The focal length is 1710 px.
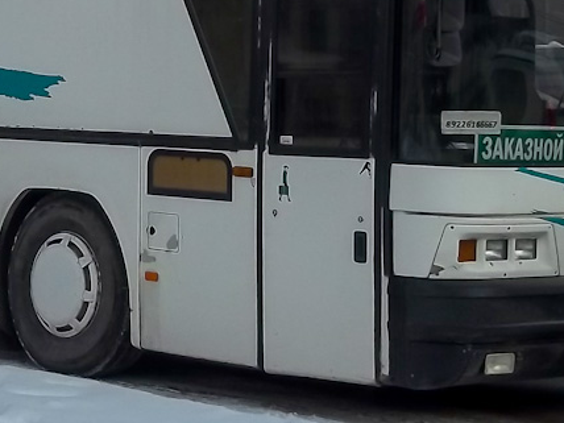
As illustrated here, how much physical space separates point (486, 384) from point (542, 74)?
2.67 meters

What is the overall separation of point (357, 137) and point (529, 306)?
1.18m

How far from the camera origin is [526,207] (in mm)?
8706

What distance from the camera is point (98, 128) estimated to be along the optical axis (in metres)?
10.1

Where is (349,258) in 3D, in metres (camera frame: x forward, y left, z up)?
(8.80, -0.34, -0.24)

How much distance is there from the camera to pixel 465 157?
8.53 metres

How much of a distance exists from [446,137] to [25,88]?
3.12 metres

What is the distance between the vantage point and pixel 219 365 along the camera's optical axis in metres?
11.2

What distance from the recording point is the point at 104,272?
10141 millimetres

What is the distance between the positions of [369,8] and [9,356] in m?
3.89

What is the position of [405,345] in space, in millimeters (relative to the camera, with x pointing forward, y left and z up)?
(8608, -599, -658)

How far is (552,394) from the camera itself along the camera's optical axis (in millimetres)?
10527

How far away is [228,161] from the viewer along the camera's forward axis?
9345mm

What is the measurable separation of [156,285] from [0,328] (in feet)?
5.30

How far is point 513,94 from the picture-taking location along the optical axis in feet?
28.6

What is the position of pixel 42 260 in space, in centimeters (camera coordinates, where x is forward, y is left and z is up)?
(1053, 148, -31)

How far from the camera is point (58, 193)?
1050 centimetres

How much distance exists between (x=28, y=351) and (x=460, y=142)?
345 centimetres
